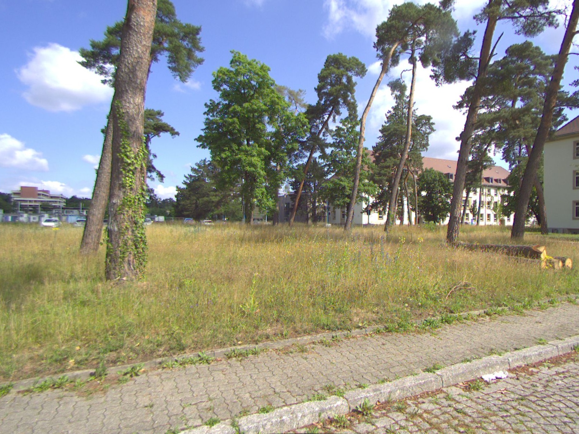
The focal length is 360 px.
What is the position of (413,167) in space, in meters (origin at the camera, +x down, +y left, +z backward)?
(-8.75, -22.92, -64.61)

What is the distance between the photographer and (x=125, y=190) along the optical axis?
5922 mm

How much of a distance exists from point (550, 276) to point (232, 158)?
34.7m

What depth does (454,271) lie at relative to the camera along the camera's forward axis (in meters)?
7.17

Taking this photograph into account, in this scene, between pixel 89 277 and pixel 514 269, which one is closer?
pixel 89 277

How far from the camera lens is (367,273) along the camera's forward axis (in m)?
7.04

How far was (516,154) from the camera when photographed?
190 feet

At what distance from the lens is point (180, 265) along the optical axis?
8.11 m

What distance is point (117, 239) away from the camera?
19.3ft

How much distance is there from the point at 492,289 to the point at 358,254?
2.99 m

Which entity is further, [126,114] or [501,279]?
[501,279]

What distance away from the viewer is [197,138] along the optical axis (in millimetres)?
41509

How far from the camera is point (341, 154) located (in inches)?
1636

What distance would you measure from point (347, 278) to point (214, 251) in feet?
15.3

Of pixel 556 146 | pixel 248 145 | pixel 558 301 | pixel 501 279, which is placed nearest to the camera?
pixel 558 301

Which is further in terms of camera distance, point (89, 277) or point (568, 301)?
point (568, 301)

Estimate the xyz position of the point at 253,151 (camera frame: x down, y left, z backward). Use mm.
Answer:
(-6257, 3608, -35917)

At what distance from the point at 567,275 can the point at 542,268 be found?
0.79 metres

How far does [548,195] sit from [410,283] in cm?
4896

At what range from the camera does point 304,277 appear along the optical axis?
22.3 ft

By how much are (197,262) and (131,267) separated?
198 cm

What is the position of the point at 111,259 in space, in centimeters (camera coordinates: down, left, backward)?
(66, 287, -590)

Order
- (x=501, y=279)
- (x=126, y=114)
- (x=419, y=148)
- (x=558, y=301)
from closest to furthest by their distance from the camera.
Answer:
(x=126, y=114) < (x=558, y=301) < (x=501, y=279) < (x=419, y=148)
